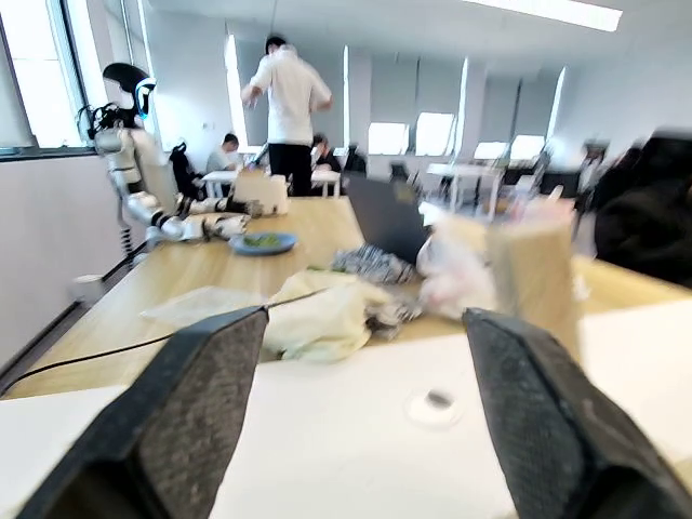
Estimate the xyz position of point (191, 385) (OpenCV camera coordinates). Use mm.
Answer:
(-30, 19, 61)

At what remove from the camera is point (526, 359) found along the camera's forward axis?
0.06 meters

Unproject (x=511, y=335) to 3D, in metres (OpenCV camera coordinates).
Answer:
(0.033, 0.011, 0.070)

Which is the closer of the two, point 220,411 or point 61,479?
point 61,479

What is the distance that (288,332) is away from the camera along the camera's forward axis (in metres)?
0.44

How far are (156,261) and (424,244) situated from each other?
66.2 centimetres

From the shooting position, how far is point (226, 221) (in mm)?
1031

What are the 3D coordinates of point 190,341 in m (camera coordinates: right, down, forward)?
(-0.034, 0.011, 0.066)

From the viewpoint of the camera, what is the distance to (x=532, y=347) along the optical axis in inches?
2.57

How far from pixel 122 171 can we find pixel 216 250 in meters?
0.39

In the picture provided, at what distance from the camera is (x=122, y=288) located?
2.171 feet

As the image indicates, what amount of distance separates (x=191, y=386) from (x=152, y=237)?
3.627 ft

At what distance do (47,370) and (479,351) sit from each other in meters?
0.56

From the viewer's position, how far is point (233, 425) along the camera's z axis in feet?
0.25

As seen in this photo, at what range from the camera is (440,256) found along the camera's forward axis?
60.0 centimetres

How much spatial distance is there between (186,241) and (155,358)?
1051 mm

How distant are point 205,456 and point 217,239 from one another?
1050 millimetres

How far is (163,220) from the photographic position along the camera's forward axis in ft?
3.22

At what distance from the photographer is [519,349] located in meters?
0.07
